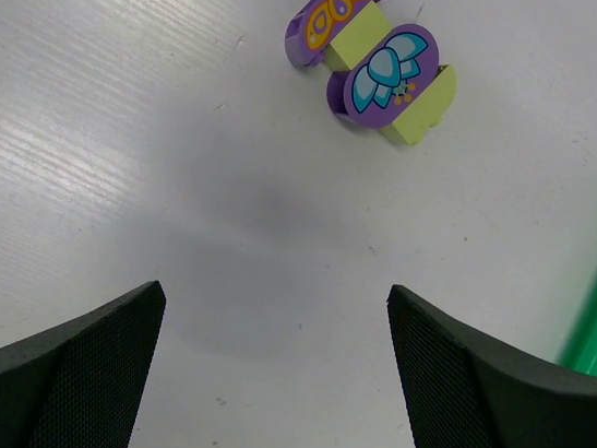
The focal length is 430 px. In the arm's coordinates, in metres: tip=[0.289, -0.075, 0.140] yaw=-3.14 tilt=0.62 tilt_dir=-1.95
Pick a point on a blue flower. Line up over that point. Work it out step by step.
Blue flower: at (393, 63)
Where the gripper would land: (230, 204)
Error right in the picture ~ 0.088 m
Error up in the picture ~ 0.083 m
Picture right, in the arm's axes = (cos(yaw), sin(yaw)) = (cos(-3.14), sin(-3.14)) = (-1.000, -0.002)
Picture up, in the arm's axes = (-sin(yaw), cos(yaw)) = (0.002, -1.000)
Move = error right * picture right + error up * picture up = 0.088 * (-1.000, -0.002) + 0.083 * (0.002, -1.000) = (-0.088, -0.083) m
New position = tip + move = (0.289, -0.075) + (-0.088, -0.083) = (0.201, -0.158) m
Distance to move = sqrt((-0.088)**2 + (-0.083)**2) = 0.121 m
Lined up before moving (within 0.02 m)? 0.121 >= 0.02, so no
